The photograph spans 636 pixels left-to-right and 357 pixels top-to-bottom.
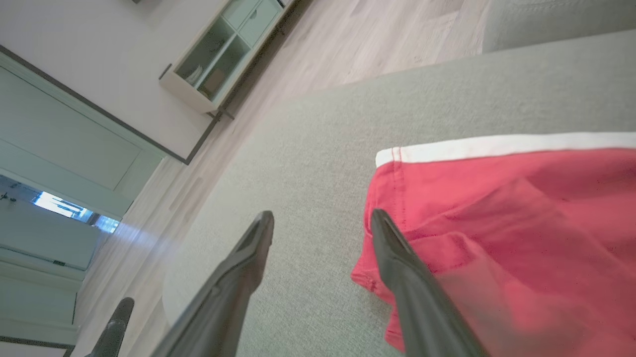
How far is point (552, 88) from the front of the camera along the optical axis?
17.8 centimetres

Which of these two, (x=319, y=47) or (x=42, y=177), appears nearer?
(x=319, y=47)

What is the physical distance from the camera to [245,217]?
39.5 cm

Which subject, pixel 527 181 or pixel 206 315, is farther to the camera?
pixel 527 181

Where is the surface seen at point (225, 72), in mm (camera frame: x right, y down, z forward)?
(-733, -998, 1912)

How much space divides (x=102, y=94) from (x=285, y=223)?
1982mm

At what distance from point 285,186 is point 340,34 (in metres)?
1.65

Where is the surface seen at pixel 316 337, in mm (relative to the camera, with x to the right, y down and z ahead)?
(-2, 119, 207)

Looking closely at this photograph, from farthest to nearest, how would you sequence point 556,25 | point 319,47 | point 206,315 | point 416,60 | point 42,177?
1. point 42,177
2. point 319,47
3. point 416,60
4. point 556,25
5. point 206,315

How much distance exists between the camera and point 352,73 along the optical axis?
1.24 m

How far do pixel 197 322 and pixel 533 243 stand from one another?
0.13 metres

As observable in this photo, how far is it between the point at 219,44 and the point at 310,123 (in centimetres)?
192.7

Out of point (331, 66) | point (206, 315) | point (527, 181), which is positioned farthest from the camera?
point (331, 66)

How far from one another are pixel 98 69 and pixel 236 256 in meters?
2.17

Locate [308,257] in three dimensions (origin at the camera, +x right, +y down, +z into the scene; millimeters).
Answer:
(-10, 62, 256)

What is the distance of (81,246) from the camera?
2.48 m

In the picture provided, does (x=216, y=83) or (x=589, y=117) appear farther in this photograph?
(x=216, y=83)

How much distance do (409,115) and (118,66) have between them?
82.50 inches

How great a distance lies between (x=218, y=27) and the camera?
1.83 metres

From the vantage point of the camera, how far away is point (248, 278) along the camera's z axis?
0.08 meters

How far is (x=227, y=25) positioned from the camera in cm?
184.9

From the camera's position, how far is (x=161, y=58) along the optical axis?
1.73m

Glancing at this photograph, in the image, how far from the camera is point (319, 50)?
1716 millimetres
